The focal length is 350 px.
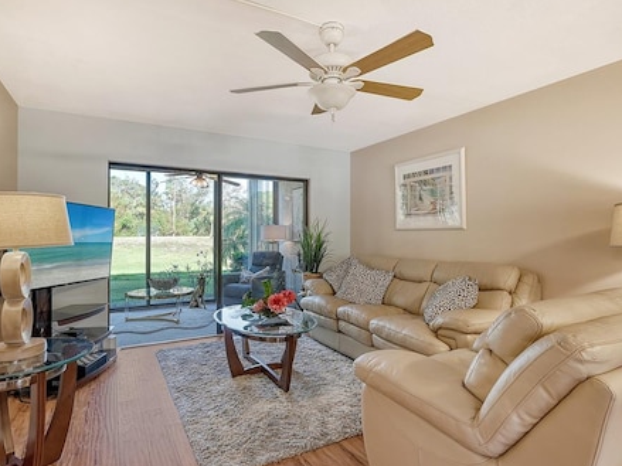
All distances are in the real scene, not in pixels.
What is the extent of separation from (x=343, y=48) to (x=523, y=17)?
106 centimetres

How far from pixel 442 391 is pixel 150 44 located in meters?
2.65

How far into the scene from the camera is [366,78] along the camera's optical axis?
2869 millimetres

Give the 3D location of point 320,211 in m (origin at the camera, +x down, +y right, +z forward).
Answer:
(-0.32, 0.15, 5.30)

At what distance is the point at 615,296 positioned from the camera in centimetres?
156

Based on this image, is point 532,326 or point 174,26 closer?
point 532,326

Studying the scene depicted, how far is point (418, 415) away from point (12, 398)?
121 inches

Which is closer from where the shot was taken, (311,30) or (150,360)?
(311,30)

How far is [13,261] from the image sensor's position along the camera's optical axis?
1717 millimetres

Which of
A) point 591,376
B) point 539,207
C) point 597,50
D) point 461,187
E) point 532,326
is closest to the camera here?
point 591,376

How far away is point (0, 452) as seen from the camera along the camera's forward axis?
5.96ft

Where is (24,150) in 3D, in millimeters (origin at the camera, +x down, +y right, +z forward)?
(-822, -2856, 3510)

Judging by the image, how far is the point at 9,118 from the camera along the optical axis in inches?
126

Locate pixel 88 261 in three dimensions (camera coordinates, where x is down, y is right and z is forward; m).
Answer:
(0.26, -2.04, 3.24)

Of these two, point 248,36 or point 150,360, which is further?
point 150,360

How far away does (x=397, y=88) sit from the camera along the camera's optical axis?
2.31m

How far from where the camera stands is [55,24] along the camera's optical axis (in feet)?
6.96

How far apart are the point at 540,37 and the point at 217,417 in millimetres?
3309

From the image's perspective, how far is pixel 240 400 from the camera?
2681mm

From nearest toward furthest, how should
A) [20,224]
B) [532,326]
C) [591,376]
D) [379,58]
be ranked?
[591,376]
[532,326]
[20,224]
[379,58]

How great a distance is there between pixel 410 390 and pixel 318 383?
1.65 meters

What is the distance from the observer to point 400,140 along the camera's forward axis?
4.57 metres

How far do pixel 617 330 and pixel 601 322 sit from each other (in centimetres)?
5
